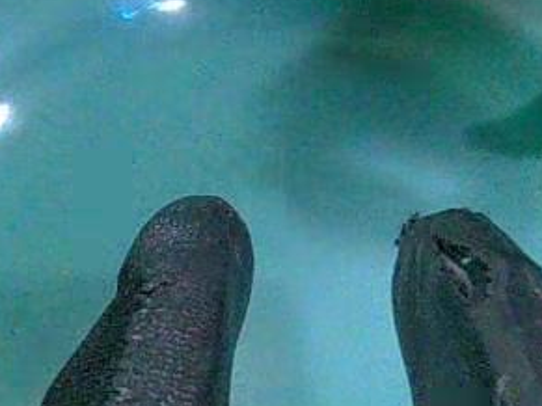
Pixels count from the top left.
i need the depth for the surface at 190,213
(a) 8.9 cm (b) 6.3 cm (c) 17.5 cm (d) 12.4 cm
(a) 8.9 cm
How far does the camera sit from the surface at 321,148?
(a) 13.5 cm (b) 21.2 cm
(b) 21.2 cm
What's the depth to the surface at 239,123?
(a) 37.5 cm (b) 22.2 cm (c) 63.3 cm
(b) 22.2 cm
What's the spatial distance between the surface at 81,174 and the surface at 321,148?
(a) 6.8 cm (b) 2.2 cm (c) 3.9 cm
(a) 6.8 cm
What depth would a depth sensor at the camera report for the surface at 81,174?
(a) 13.1 cm (b) 34.2 cm (c) 55.2 cm (d) 21.2 cm
(d) 21.2 cm
Under 30 cm from the camera, the surface at 425,66?
(a) No (b) Yes
(b) Yes
The surface at 347,146 is how far from the camera?
(a) 10.2 cm (b) 4.9 cm (c) 21.2 cm (d) 44.0 cm
(c) 21.2 cm
Can you measure the surface at 347,146 to the surface at 176,205?
(a) 40.3 cm (b) 72.1 cm (c) 12.6 cm (d) 22.5 cm
(c) 12.6 cm
